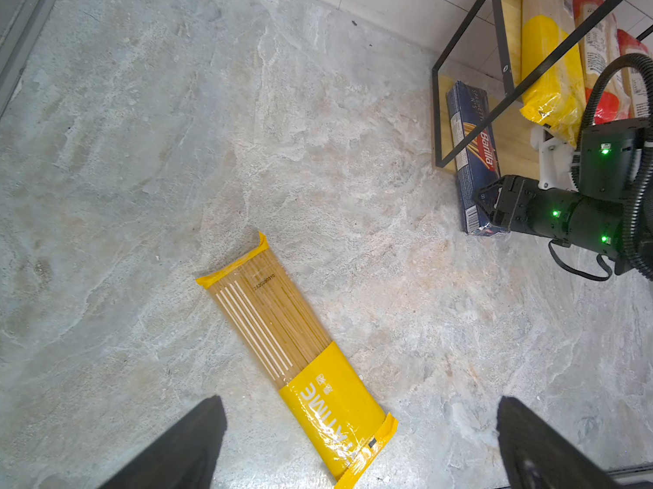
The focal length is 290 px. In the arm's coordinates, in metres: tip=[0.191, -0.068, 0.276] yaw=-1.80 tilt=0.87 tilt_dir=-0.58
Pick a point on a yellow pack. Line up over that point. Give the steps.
Yellow pack: at (350, 430)
Spot straight below the gripper: (277, 364)
Error right in the picture ≈ 0.084 m
Error up in the picture ≈ -0.065 m
Picture right, in the arm's axes = (cos(yaw), sin(yaw)) = (cos(-1.80), sin(-1.80)) = (-0.227, -0.974)
Picture up, in the arm's axes = (-sin(yaw), cos(yaw)) = (0.974, -0.227)
Move = error right * picture right + error up * picture up = 0.084 * (-0.227, -0.974) + (-0.065) * (0.974, -0.227) = (-0.082, -0.067) m
Target = tip + move = (0.191, -0.068) + (-0.082, -0.067) = (0.109, -0.135) m
Length of the move = sqrt((-0.082)^2 + (-0.067)^2) = 0.106 m
Already lined up (within 0.02 m)? 0.106 >= 0.02, so no
